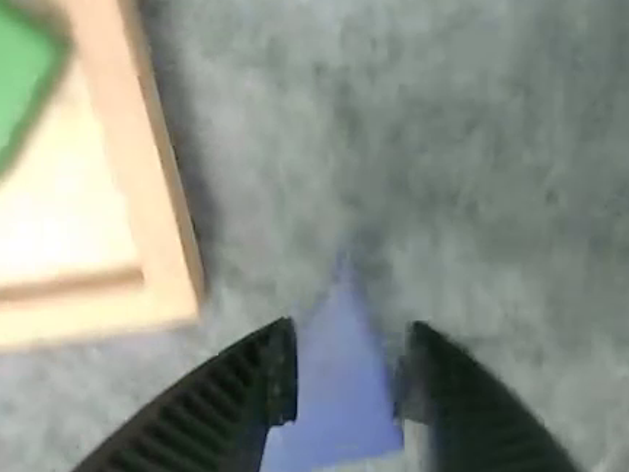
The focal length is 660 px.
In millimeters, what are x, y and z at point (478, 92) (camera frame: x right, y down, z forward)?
(32, -28, 128)

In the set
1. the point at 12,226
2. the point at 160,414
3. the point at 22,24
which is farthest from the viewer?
the point at 12,226

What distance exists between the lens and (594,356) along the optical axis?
0.470 ft

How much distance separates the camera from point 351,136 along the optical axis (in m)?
0.132

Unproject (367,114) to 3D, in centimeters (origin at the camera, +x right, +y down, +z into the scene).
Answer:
(1.1, -2.4, 13.0)

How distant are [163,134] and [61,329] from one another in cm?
4.7

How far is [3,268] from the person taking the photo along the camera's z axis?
145 millimetres

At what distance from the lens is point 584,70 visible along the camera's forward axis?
0.124 meters

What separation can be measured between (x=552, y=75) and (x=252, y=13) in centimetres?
5.8

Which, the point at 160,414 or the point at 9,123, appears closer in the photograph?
the point at 160,414

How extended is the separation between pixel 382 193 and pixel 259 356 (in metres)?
0.044

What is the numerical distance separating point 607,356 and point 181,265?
0.093 m

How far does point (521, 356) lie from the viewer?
0.145 meters

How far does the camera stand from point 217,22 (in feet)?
0.415

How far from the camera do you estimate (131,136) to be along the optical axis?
12.6 cm

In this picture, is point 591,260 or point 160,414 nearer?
point 160,414

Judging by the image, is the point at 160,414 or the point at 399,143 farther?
the point at 399,143

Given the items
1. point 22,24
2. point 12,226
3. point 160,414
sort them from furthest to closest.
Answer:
point 12,226
point 22,24
point 160,414

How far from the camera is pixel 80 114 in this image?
0.133 meters

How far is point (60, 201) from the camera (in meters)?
0.139

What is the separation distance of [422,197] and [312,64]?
0.035 m

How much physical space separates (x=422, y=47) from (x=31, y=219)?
0.288 ft

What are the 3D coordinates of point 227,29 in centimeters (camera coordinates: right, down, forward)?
(-1.7, -3.9, 12.7)
